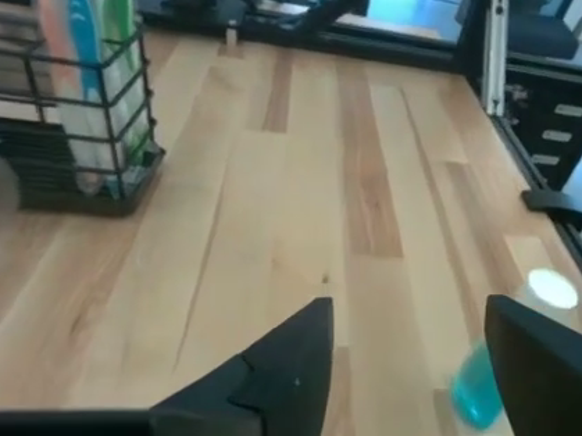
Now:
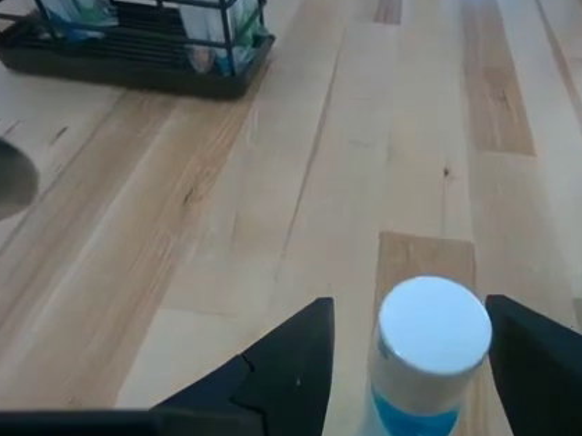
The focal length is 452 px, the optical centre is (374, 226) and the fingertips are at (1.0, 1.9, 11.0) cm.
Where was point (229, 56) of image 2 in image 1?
[119, 180]
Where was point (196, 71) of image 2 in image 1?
[83, 192]
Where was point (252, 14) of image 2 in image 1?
[142, 136]
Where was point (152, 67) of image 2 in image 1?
[35, 189]
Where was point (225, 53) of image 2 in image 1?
[115, 178]
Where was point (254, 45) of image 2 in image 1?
[145, 164]
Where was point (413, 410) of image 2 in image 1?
out of view
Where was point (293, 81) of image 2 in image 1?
[184, 193]
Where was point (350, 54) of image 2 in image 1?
[239, 164]
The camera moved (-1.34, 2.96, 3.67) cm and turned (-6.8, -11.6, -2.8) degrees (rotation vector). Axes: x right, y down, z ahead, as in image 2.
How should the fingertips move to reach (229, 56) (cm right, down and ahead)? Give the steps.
Same point in image 1: (119, 180)
Lens distortion: small
With the camera's turn undone = (119, 180) rotated by (6.8, 11.6, 2.8) degrees = (229, 122)
Disparity in y = 122 - 56 = 66 px
Pixels from centre = 122 - 226 = -104 px
Depth = (focal length * move down - pixels from centre * move ahead) / disparity = (452 * 2.96 - (-104) * 3.67) / 66 = (1337.92 - (-381.68)) / 66 = 1719.6 / 66 = 26.1 cm
Right of the camera = (x - centre x) * depth / focal length = (229 - 374) * 26.1 / 452 = -8.4 cm
Down from the camera = (y - centre y) * depth / focal length = (56 - 226) * 26.1 / 452 = -9.8 cm
From the fingertips = (right, down, depth) - fingertips = (-8.4, -9.8, 26.1) - (1.0, 1.9, 11.0) = (-9.4, -11.7, 15.1) cm
Would closing now pinch that exact spot? no
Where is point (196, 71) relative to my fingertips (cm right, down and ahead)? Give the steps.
Same point in image 1: (83, 192)
Lens distortion: small
With the camera's turn undone = (83, 192) rotated by (6.8, 11.6, 2.8) degrees = (198, 132)
Disparity in y = 132 - 71 = 61 px
Pixels from centre = 132 - 226 = -94 px
Depth = (focal length * move down - pixels from centre * move ahead) / disparity = (452 * 2.96 - (-94) * 3.67) / 61 = (1337.92 - (-344.98)) / 61 = 1682.9 / 61 = 27.6 cm
Right of the camera = (x - centre x) * depth / focal length = (196 - 374) * 27.6 / 452 = -10.9 cm
Down from the camera = (y - centre y) * depth / focal length = (71 - 226) * 27.6 / 452 = -9.5 cm
From the fingertips = (right, down, depth) - fingertips = (-10.9, -9.5, 27.6) - (1.0, 1.9, 11.0) = (-11.9, -11.4, 16.6) cm
Would closing now pinch that exact spot? no
